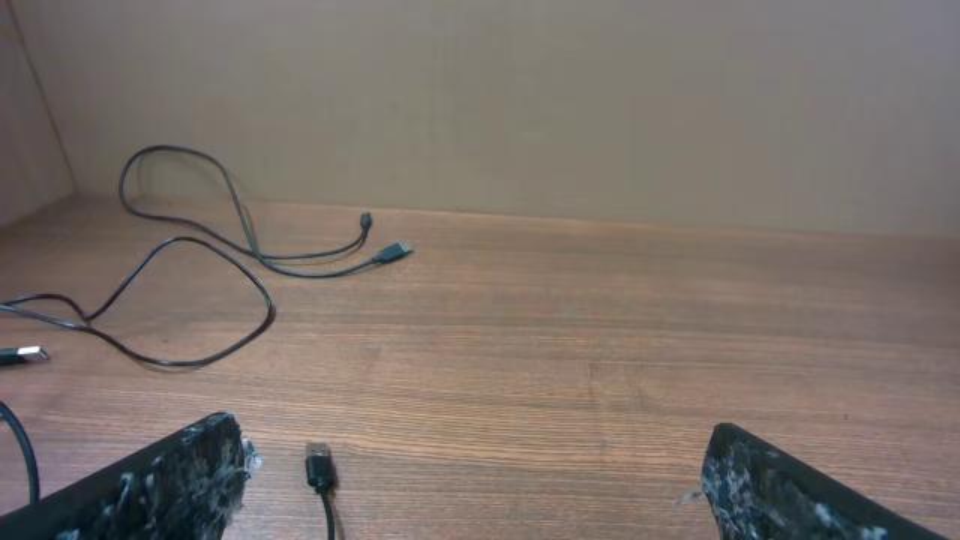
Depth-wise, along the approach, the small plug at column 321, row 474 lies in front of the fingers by 0.126 meters.
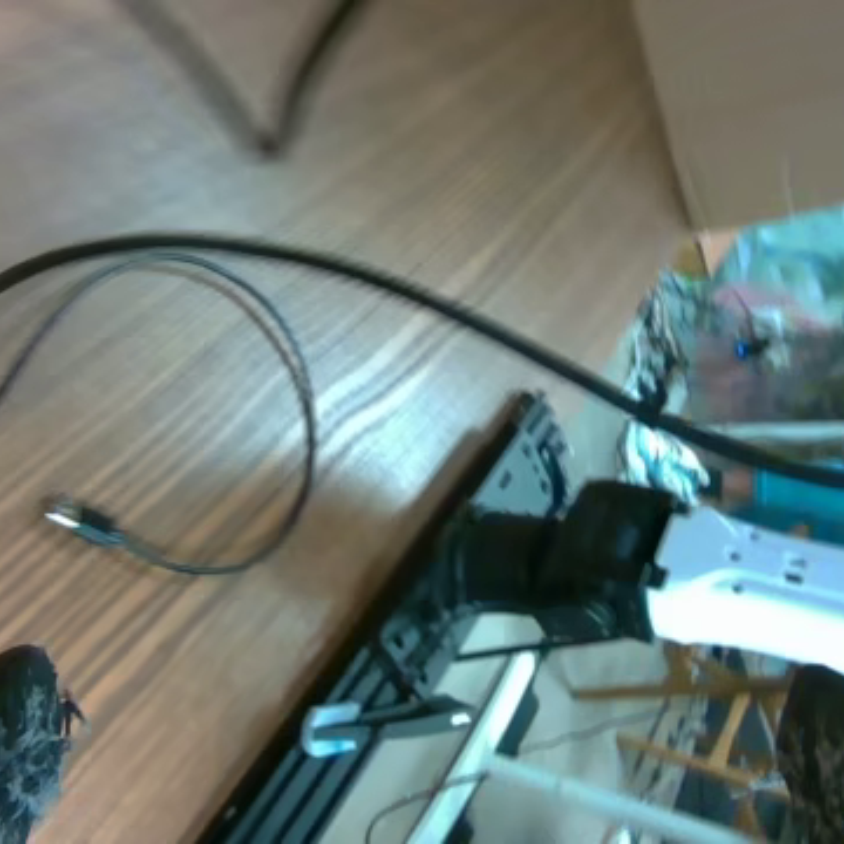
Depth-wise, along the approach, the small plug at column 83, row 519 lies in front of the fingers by 0.219 meters.
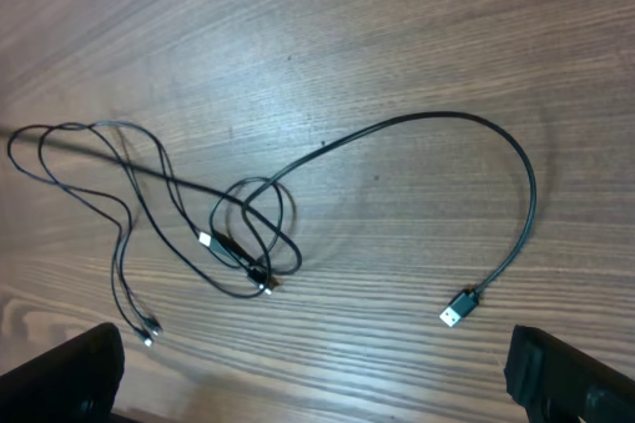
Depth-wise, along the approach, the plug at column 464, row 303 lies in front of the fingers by 0.166 meters.
